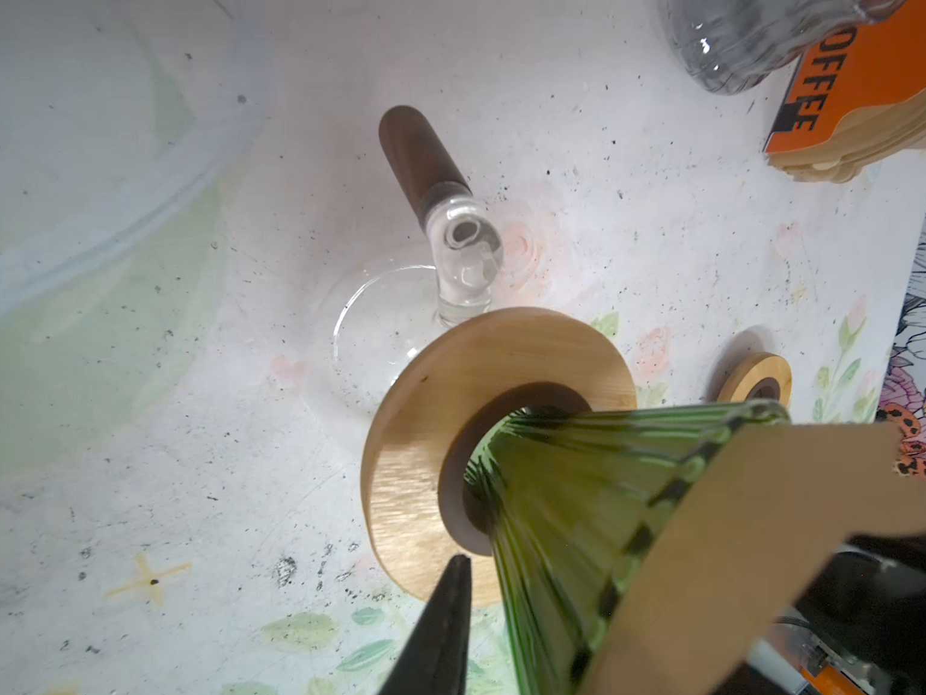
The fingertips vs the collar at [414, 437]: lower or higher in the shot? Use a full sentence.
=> In the shot, the fingertips appear lower than the collar at [414, 437].
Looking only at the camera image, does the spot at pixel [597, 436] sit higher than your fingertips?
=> Yes.
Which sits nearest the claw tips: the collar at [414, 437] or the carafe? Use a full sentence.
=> Of the collar and the carafe, the one closer to the gripper's fingertips is the collar.
